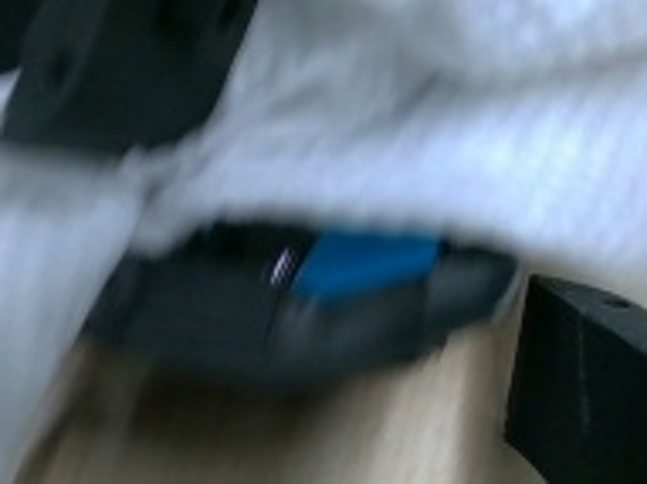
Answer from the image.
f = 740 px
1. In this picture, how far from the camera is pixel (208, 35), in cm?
7.9 centimetres
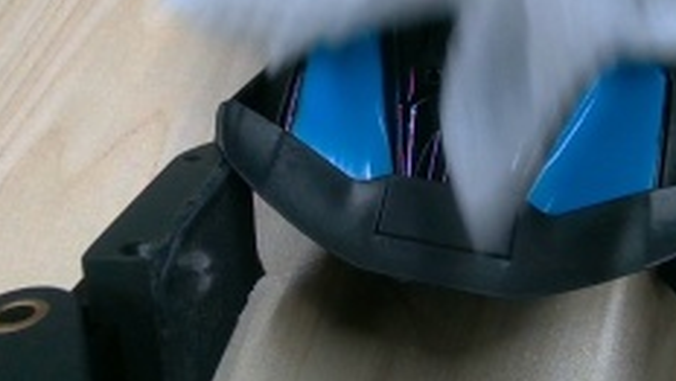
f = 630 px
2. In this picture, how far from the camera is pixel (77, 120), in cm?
14.1 centimetres
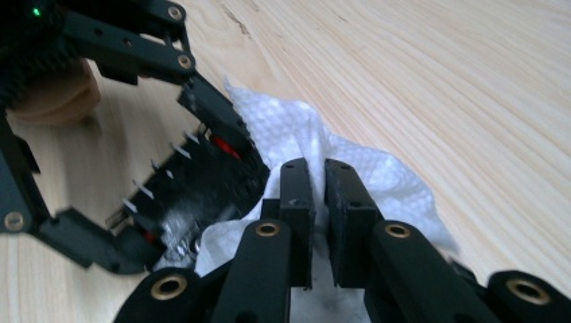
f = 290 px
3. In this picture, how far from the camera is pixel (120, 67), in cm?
12.7 centimetres
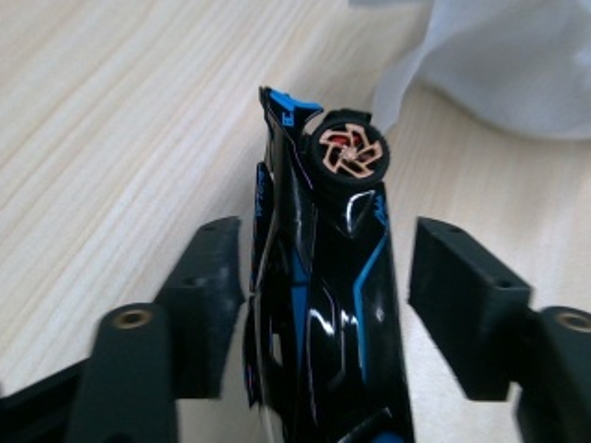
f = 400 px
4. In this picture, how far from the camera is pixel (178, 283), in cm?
7.2 centimetres
